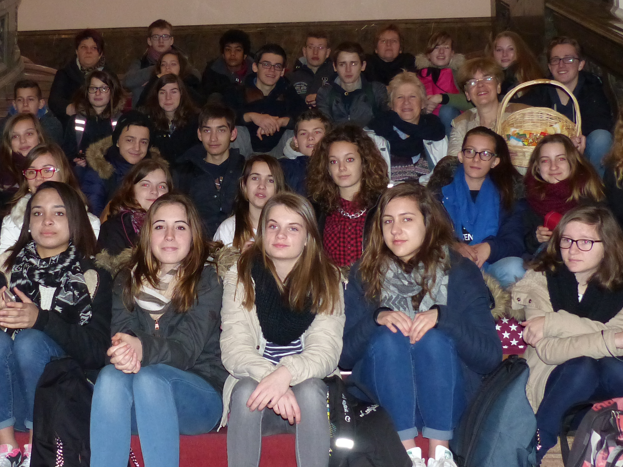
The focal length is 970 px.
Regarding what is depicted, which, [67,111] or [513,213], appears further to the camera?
[67,111]

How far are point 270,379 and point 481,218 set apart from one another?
179 centimetres

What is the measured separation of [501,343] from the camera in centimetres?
349

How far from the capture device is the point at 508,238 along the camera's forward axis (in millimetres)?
4212

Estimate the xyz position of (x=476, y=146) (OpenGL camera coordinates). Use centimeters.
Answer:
(72, 38, -439)

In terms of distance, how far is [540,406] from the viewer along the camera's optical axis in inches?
125

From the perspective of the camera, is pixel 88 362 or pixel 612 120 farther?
pixel 612 120

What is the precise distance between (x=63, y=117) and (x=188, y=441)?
3.24 metres

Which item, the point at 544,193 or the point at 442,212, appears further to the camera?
the point at 544,193

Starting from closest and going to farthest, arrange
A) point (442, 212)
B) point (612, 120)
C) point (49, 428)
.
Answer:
point (49, 428) → point (442, 212) → point (612, 120)

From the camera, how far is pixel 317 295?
3150 mm

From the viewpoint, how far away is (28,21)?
10.2m

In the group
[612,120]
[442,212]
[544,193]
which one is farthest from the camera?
[612,120]

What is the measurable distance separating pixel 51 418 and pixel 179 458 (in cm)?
43

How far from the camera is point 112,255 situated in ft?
12.6

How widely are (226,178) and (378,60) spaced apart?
236cm

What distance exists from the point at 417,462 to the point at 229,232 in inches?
54.4

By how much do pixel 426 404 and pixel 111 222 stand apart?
1.62m

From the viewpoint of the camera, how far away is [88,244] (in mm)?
3454

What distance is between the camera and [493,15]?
361 inches

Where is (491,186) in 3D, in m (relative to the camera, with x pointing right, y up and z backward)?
(0.78, 0.21, -4.35)

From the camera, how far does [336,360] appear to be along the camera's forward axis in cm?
306

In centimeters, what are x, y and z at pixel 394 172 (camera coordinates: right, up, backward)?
(42, 31, -506)
